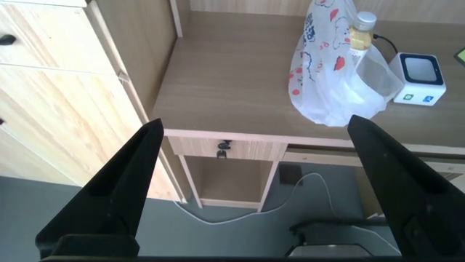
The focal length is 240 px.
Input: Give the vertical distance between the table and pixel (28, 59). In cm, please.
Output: It's 12.8 cm up.
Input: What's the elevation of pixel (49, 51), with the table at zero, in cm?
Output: It's 15.1 cm up.
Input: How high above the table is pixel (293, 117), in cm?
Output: It's 0.0 cm up.
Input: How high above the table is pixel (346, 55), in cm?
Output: It's 13.9 cm up.
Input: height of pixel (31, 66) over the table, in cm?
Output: Its height is 11.0 cm.
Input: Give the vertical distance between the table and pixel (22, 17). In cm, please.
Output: It's 21.5 cm up.
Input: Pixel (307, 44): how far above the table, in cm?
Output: It's 8.8 cm up.
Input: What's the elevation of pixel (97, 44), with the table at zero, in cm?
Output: Its height is 17.7 cm.
